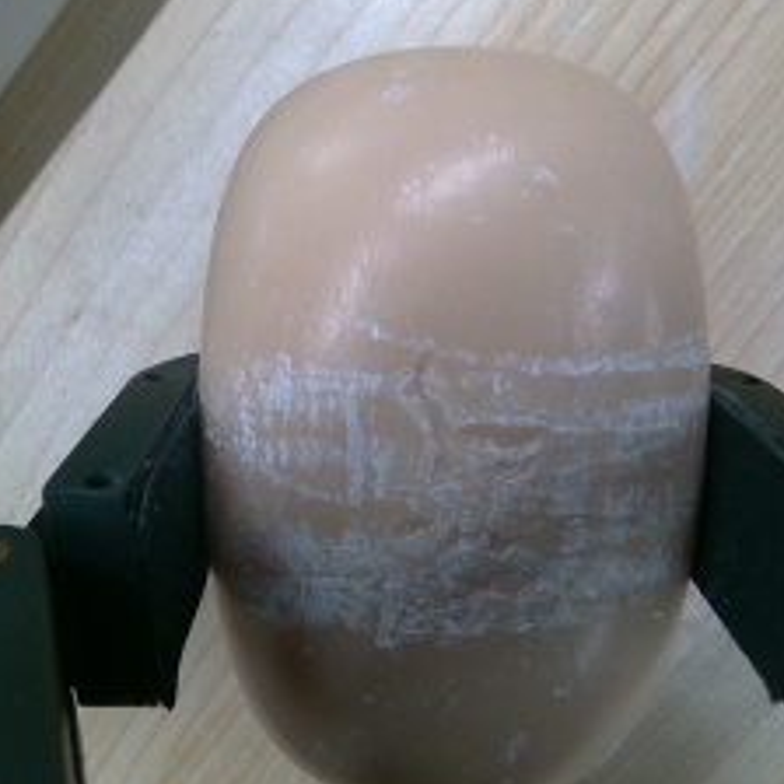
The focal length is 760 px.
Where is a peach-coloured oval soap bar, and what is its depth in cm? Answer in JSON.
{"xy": [453, 358], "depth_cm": 6.3}
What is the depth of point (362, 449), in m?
0.066
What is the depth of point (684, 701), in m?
0.141
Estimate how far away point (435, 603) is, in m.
0.071
